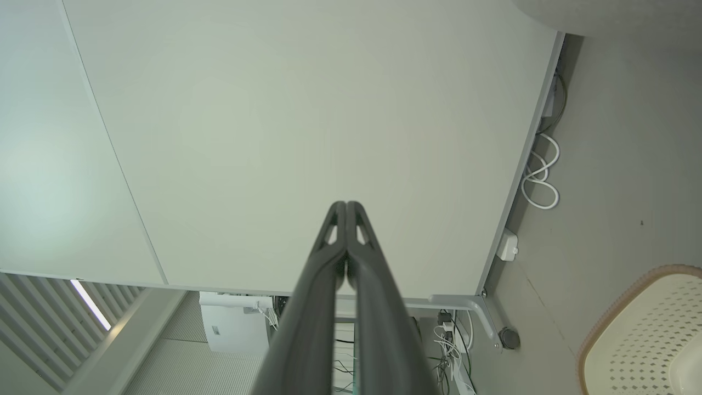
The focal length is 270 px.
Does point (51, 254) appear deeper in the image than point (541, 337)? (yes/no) Yes
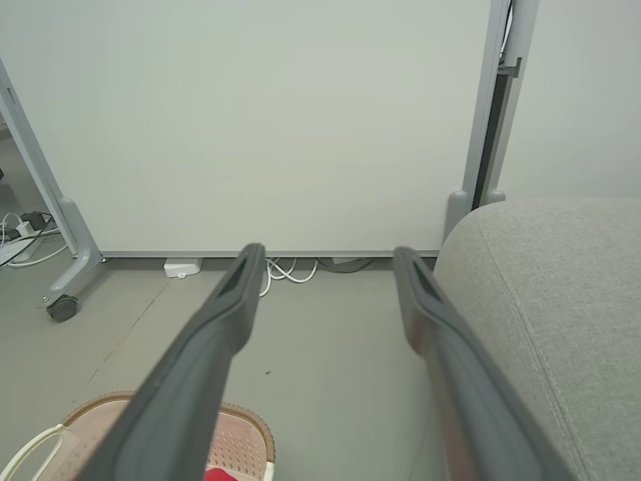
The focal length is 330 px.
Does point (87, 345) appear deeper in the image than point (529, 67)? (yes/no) Yes
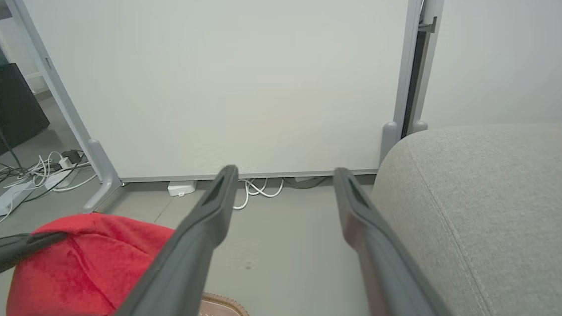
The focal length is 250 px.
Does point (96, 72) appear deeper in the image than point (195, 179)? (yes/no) No
